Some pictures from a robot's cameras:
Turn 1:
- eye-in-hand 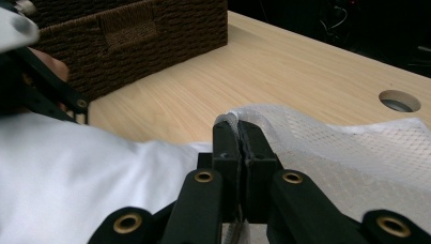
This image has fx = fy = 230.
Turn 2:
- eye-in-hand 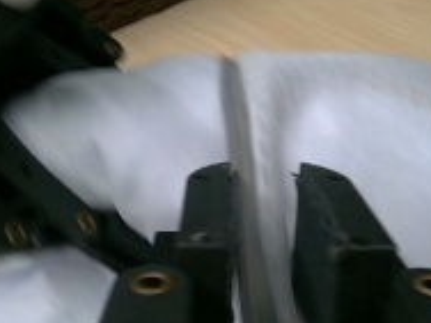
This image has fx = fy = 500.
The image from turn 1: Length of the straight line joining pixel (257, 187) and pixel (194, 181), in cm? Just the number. 2.1
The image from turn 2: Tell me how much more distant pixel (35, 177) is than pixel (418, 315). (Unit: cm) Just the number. 8.0
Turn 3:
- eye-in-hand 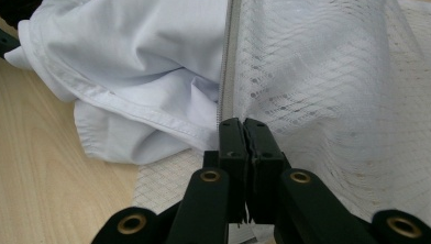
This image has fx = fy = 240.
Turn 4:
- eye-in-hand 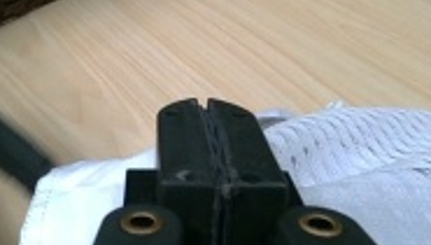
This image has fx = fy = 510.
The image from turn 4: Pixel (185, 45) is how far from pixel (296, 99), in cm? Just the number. 8.4
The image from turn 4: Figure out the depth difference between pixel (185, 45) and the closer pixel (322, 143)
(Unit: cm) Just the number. 9.6
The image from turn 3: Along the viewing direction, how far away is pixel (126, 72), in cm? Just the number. 16.9
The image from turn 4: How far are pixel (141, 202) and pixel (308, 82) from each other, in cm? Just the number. 24.7
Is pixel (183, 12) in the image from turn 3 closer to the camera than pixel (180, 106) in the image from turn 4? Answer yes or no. No.
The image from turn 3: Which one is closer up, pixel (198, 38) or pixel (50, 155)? pixel (198, 38)
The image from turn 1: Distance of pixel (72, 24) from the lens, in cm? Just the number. 30.2
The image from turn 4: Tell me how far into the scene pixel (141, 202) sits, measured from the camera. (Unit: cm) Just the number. 8.4
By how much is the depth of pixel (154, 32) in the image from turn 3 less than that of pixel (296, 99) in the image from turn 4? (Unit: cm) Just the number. 15.2
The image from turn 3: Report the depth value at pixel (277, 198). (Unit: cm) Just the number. 7.4
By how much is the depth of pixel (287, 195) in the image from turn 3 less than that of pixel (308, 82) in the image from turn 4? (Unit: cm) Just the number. 25.5
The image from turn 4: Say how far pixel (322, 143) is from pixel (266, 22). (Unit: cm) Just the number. 13.9
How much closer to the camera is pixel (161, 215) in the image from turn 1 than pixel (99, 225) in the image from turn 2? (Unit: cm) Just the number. 7.4
